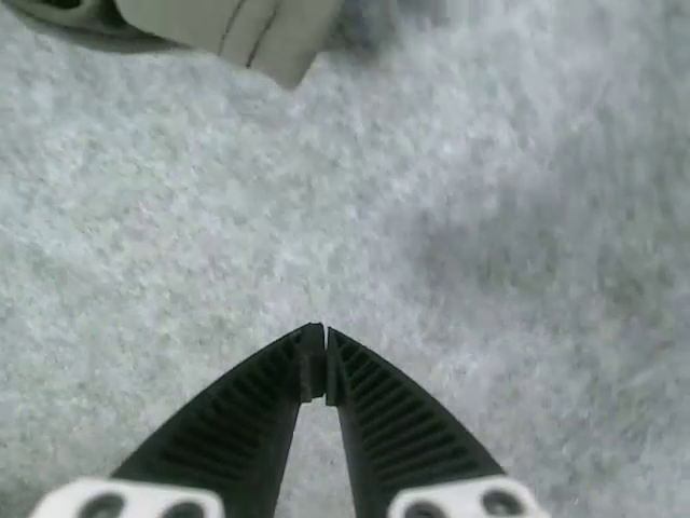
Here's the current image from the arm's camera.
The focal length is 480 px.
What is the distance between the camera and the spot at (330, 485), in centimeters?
19.9 centimeters
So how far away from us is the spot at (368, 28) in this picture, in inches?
5.5 inches
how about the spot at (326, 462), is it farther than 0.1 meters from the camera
yes
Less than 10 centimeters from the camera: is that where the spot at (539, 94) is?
no
